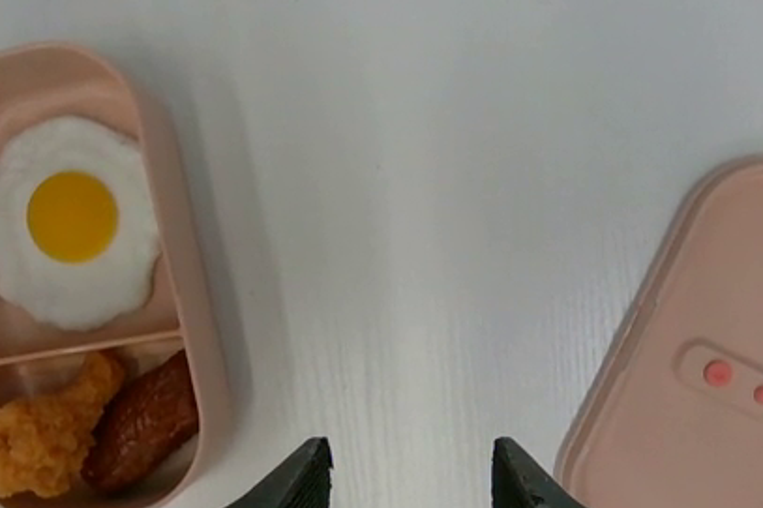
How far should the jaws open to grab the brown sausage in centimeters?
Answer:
3.3
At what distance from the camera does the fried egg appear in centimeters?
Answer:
31.8
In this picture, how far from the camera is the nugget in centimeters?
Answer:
27.6
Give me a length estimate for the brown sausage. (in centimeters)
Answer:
6.4
